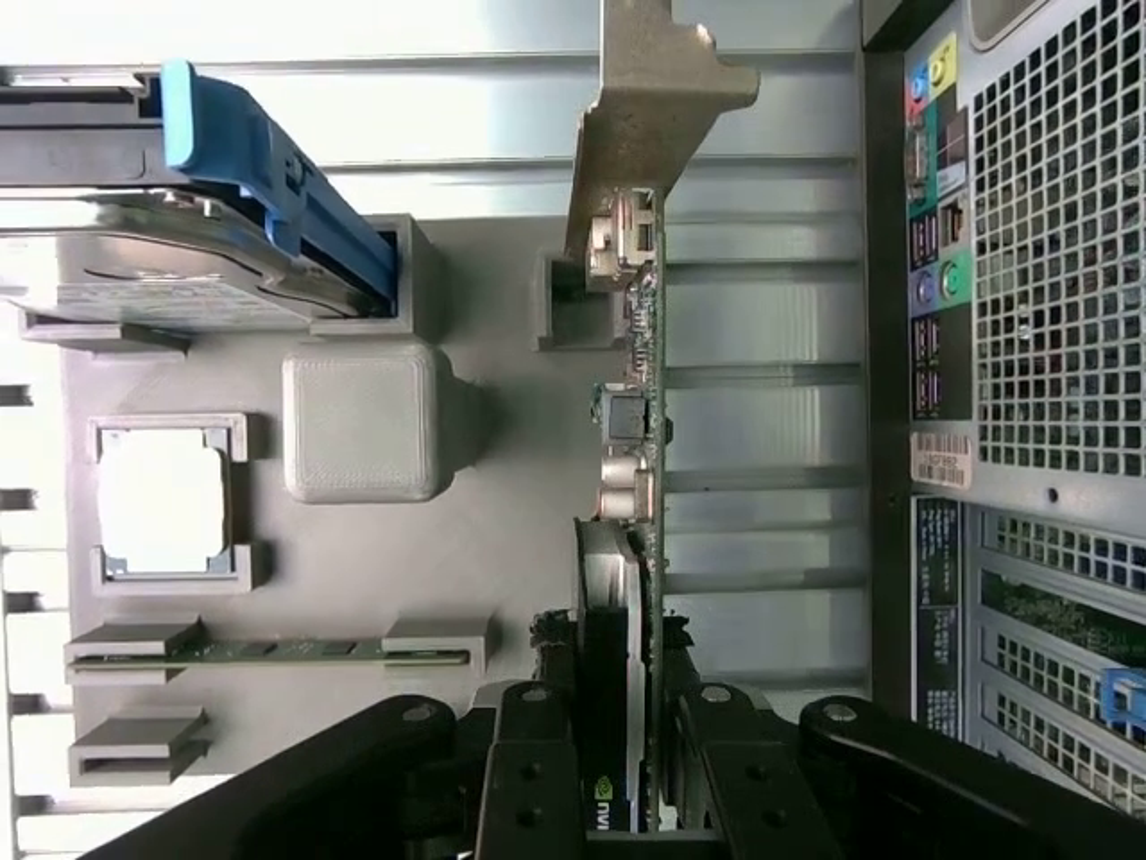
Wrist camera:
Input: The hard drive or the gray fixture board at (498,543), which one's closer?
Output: The hard drive is nearer the lens.
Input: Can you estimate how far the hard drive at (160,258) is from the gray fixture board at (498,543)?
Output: Straight line: 6in.
